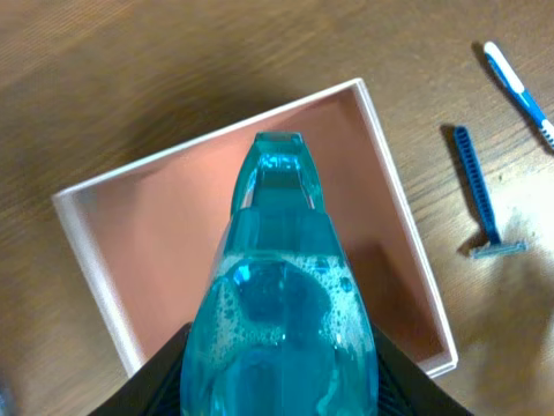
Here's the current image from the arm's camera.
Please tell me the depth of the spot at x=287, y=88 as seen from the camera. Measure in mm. 314 mm
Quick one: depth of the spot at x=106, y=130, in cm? 31.4 cm
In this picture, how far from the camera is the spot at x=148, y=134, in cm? 31.5 cm
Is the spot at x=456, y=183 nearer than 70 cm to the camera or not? yes
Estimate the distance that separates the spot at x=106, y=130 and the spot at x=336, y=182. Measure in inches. 7.8 in
